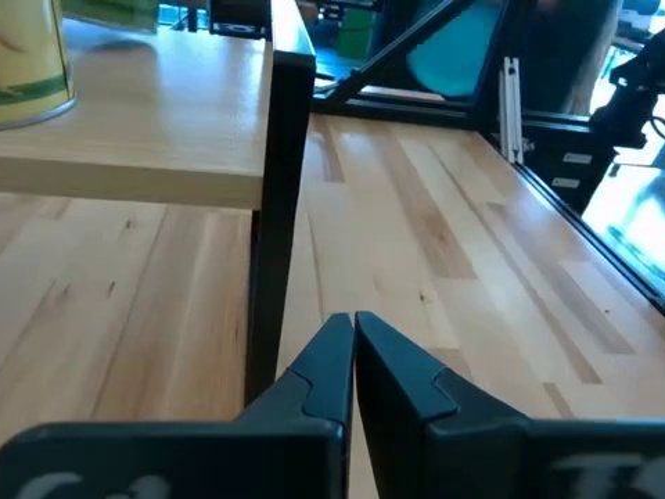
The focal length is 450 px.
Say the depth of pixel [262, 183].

Looks like 12.1 cm.

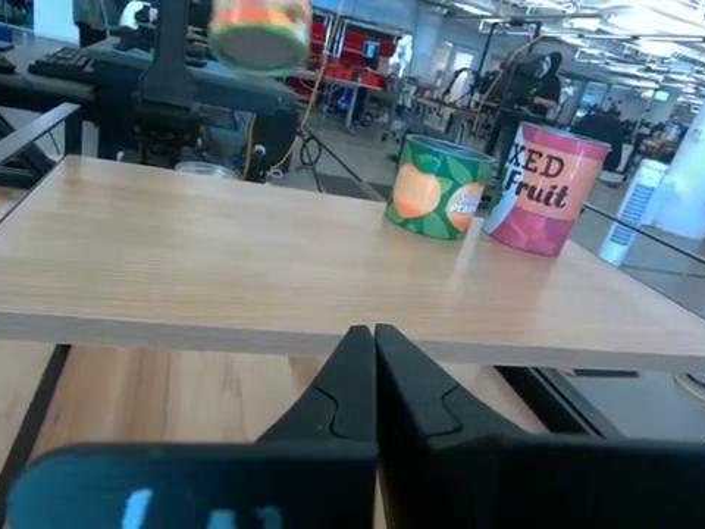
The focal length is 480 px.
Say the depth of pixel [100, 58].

Looks like 95.5 cm.

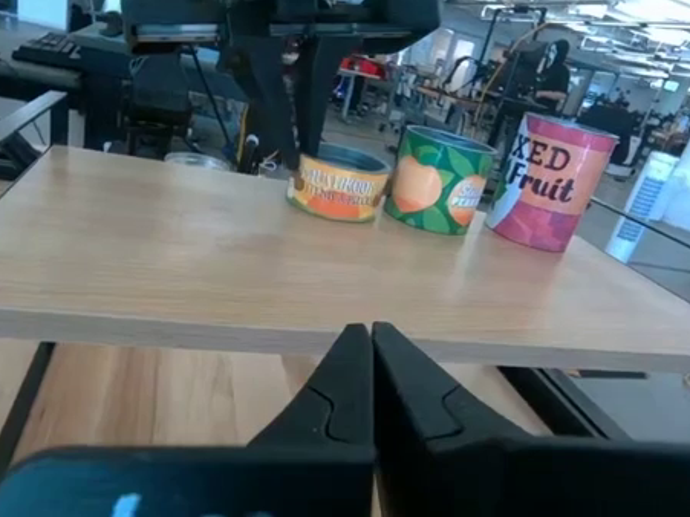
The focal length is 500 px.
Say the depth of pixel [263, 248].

Looks like 26.0 cm.

